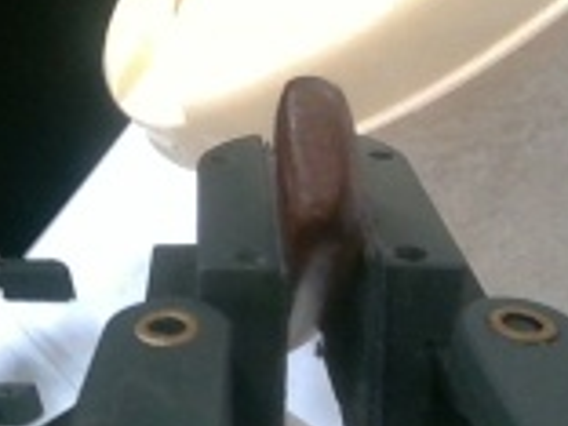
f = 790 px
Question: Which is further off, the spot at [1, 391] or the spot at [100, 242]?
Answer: the spot at [100, 242]

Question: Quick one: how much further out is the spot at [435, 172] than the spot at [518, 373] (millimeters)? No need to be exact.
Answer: approx. 109 mm

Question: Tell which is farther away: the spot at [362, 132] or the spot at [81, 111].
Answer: the spot at [81, 111]

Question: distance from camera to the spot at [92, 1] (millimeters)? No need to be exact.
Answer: approx. 1227 mm

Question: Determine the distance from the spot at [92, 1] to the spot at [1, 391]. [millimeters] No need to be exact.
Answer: approx. 949 mm

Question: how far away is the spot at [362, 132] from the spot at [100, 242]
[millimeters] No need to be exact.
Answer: approx. 390 mm

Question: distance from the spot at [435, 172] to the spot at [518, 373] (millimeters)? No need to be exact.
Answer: approx. 112 mm

